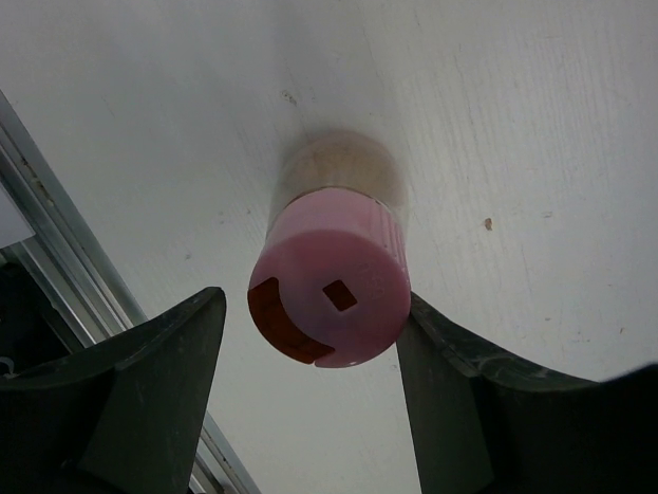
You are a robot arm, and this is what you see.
The direct distance between the point at (330, 325) and the metal edge rail at pixel (55, 204) works out to 198 millimetres.
Of the point at (413, 87) and the metal edge rail at pixel (55, 204), the one nearer the lens is the point at (413, 87).
As far as I can tell, the point at (506, 285) is 230 millimetres from the camera.
The pink-capped jar at pixel (332, 278) has a depth from the camera of 113 millimetres.
From the lens, the point at (184, 363) is about 107 millimetres away.
Looking through the camera, the point at (221, 327) is about 146 millimetres away.
Looking at the point at (330, 325) and the point at (275, 93), what sits nearer the lens is the point at (330, 325).
Measured from the camera, the point at (196, 241) is 230 millimetres away.
